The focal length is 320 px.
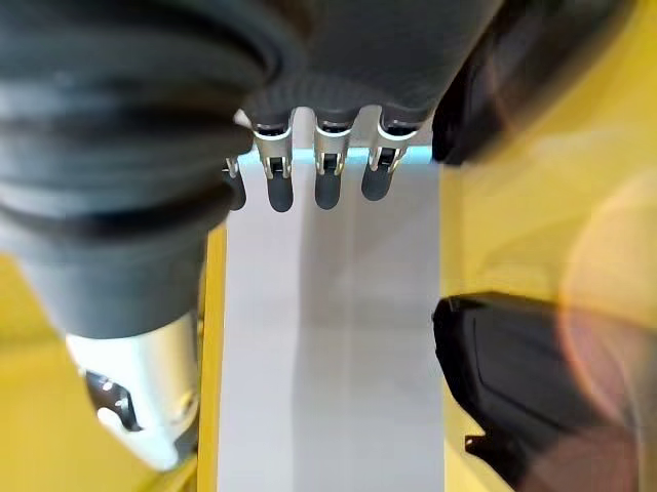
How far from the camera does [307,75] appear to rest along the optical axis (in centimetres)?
7.4

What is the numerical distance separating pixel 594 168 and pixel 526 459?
173 mm

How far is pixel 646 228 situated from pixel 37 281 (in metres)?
0.229

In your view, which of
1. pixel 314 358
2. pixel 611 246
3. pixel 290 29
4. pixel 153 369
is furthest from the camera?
pixel 314 358

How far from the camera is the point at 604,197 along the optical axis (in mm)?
174

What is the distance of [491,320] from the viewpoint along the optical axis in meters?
0.218

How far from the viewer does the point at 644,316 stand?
0.491 feet

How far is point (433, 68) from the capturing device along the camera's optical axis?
77 millimetres

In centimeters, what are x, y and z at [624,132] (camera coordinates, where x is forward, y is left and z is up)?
(16.3, -15.8, 6.5)

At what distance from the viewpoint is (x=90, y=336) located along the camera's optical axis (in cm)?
7.1

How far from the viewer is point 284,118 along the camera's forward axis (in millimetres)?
156

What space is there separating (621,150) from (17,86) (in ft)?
0.766

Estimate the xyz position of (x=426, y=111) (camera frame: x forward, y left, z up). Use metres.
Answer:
(0.101, -0.035, 0.047)

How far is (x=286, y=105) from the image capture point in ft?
0.292

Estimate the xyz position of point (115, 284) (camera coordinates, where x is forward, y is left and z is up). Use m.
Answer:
(0.064, 0.039, -0.005)

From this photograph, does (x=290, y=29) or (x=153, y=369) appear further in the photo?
(x=153, y=369)

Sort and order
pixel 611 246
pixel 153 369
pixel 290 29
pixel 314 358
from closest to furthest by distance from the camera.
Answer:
pixel 290 29, pixel 153 369, pixel 611 246, pixel 314 358

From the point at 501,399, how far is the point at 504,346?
0.033 m

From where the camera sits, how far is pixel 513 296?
0.209 metres

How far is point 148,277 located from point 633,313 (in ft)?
0.683

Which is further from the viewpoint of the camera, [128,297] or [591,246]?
[591,246]

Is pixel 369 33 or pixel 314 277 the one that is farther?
pixel 314 277

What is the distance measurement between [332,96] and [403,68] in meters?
0.019
